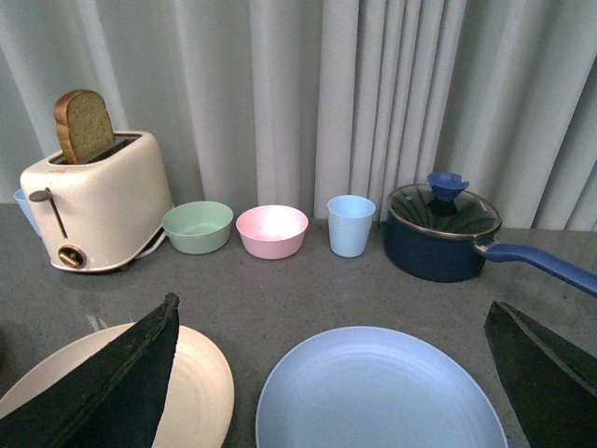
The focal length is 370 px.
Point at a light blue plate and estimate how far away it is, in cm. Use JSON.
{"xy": [378, 397], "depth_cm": 38.0}
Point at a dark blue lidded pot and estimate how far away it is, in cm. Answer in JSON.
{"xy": [443, 234], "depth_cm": 50.8}
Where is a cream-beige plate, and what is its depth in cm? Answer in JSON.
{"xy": [201, 386], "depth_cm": 38.0}
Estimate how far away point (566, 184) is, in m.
0.643
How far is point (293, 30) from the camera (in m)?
0.553
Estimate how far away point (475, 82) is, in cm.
59.2
